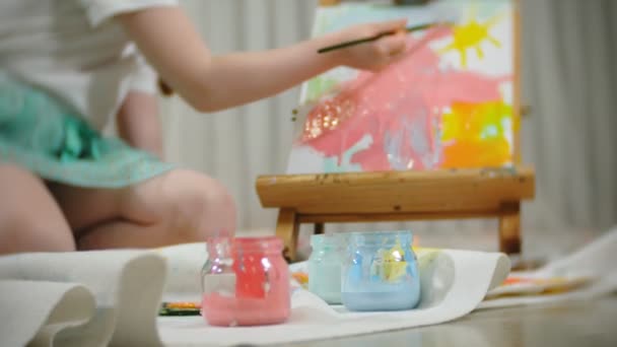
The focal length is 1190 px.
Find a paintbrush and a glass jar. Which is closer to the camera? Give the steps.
Paintbrush: at (373, 38), depth: about 143.4 cm
Glass jar: at (246, 282), depth: about 108.9 cm
Comparison: 108.9 < 143.4
Closer: glass jar
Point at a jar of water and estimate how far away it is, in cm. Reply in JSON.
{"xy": [380, 272], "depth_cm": 116.1}
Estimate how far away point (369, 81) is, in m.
1.509
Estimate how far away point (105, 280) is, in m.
0.987
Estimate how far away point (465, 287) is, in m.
1.171
